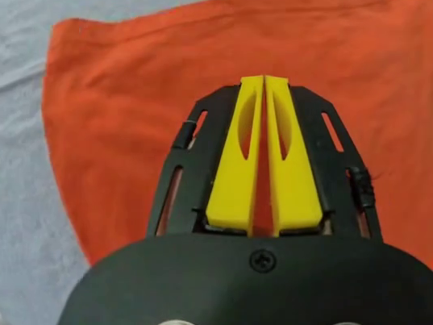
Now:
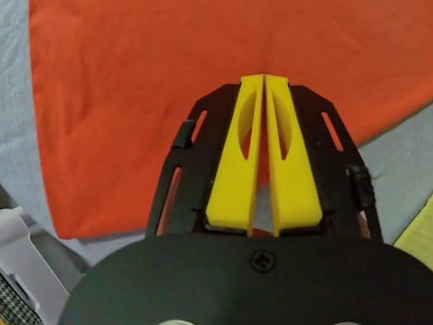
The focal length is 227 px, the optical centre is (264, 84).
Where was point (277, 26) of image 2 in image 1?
hidden
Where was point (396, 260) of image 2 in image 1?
on the gripper
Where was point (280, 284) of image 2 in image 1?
on the gripper
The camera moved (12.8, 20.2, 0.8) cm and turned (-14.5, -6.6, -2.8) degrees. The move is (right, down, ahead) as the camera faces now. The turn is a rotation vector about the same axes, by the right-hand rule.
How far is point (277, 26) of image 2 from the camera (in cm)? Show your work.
In image 1: hidden, so can't triangulate
Depth ≈ 23.5 cm
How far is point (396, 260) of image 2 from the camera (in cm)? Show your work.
In image 1: it moves with the camera, so can't triangulate
Depth ≈ 4.4 cm
